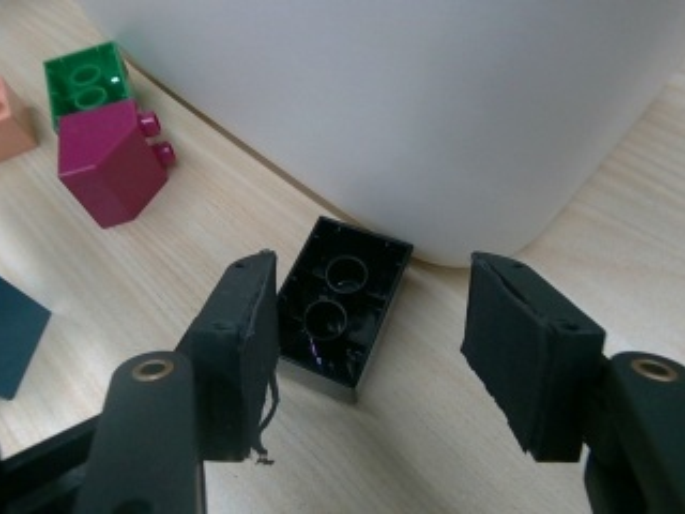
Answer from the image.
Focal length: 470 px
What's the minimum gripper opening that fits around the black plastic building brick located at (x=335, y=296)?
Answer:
Around 3.1 cm
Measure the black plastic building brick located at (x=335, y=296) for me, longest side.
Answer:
Around 5.0 cm
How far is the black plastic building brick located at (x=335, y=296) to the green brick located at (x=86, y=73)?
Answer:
Around 15.6 cm
